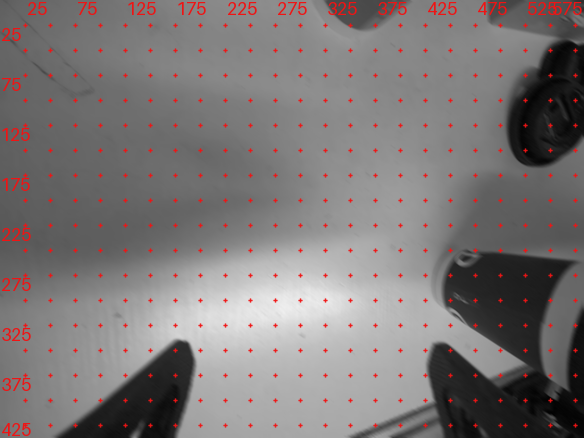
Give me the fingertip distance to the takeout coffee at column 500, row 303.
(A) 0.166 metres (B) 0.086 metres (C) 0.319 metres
(A) 0.166 metres
